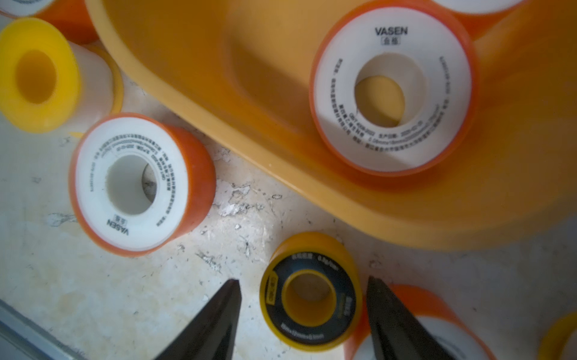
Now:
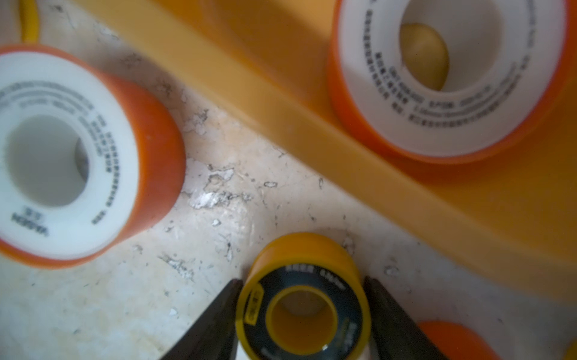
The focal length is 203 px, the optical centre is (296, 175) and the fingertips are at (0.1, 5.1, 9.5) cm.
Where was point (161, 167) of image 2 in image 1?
[199, 186]
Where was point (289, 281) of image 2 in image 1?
[295, 267]
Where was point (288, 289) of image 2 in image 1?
[295, 273]
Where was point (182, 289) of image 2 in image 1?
[212, 280]
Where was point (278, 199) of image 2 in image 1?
[283, 207]
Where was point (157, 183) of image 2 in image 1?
[197, 197]
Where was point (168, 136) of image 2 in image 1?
[204, 164]
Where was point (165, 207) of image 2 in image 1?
[201, 216]
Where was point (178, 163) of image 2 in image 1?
[211, 183]
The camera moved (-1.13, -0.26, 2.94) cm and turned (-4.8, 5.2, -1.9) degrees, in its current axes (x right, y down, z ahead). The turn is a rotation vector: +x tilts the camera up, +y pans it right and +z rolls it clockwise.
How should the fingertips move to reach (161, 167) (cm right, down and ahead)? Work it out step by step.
Match in image 1: (199, 186)
Lens distortion: small, but non-square pixels can throw off triangulation
Depth ≈ 7.6 cm
Right of the camera = (x - centre x) × depth / focal length = (161 - 296) × 7.6 / 203 = -5.1 cm
Down from the camera = (y - centre y) × depth / focal length = (167 - 175) × 7.6 / 203 = -0.3 cm
Offset = (right, down, depth) - fingertips = (-5.1, -0.3, 7.6) - (0.1, 5.1, 9.5) = (-5.2, -5.4, -1.9) cm
Between the fingers? no
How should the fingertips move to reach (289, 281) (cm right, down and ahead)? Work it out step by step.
Match in image 1: (295, 267)
Lens distortion: small
Without the rotation = (295, 267) rotated by (4.8, -5.2, 1.9) degrees = (274, 247)
Disparity in y = 247 - 281 = -34 px
Pixels from centre = 247 - 175 = 72 px
Depth = (focal length × move down - pixels from centre × move ahead) / disparity = (203 × (-0.26) - 72 × 2.94) / (-34) = (-52.78 - 211.68) / (-34) = -264.46 / (-34) = 7.8 cm
Right of the camera ≈ -0.3 cm
Down from the camera ≈ 3.8 cm
Offset = (right, down, depth) - fingertips = (-0.3, 3.8, 7.8) - (0.1, 5.1, 9.5) = (-0.4, -1.3, -1.7) cm
Between the fingers? no
